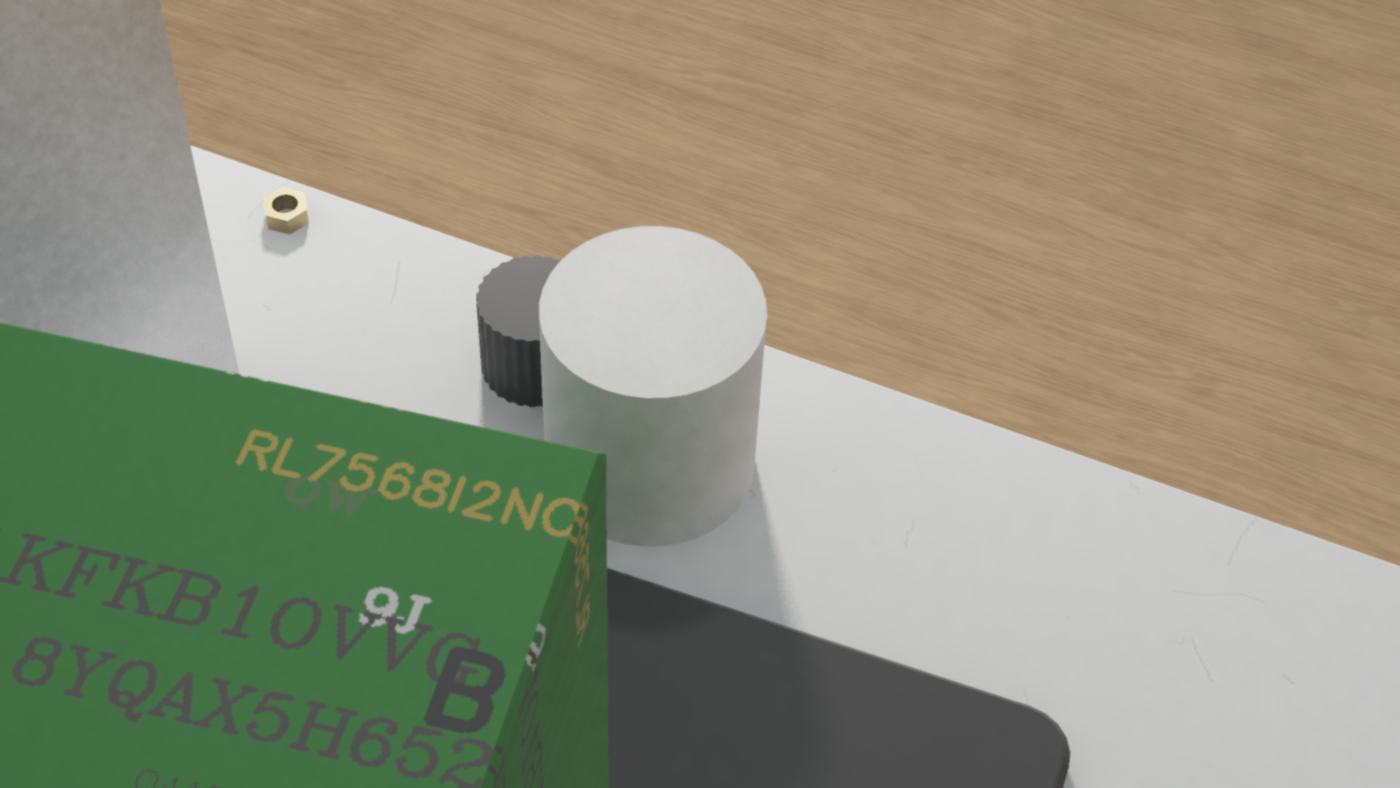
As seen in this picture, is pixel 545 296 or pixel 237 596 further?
pixel 545 296

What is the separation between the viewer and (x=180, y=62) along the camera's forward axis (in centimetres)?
162.2

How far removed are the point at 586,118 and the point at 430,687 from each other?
137.5 cm

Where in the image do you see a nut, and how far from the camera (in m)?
(283, 203), 0.511 m

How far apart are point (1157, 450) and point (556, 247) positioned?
0.435m

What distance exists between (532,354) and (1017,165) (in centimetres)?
115.9

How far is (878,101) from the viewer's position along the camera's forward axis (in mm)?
1618

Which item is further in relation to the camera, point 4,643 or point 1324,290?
point 1324,290

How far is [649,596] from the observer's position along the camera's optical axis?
43.7 cm

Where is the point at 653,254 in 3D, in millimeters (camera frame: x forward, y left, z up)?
(439, 9, 28)

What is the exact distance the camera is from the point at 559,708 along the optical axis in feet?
0.892

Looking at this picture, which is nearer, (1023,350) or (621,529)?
(621,529)

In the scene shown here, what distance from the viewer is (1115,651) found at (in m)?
0.442

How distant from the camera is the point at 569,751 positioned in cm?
28.7

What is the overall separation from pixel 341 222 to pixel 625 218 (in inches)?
40.46

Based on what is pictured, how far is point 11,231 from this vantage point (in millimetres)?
388

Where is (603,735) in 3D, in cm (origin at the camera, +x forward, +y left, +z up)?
(31.5, 1.4, -5.0)

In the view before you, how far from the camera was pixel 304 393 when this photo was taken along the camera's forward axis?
0.270 meters
